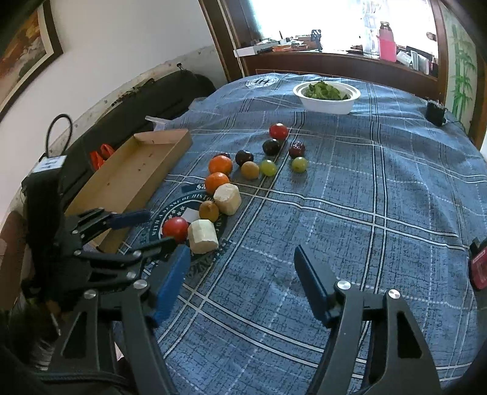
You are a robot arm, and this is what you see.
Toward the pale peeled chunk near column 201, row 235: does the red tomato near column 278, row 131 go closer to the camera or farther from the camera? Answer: Closer.
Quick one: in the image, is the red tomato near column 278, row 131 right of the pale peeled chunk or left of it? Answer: Right.
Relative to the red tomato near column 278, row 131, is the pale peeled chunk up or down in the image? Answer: Down.
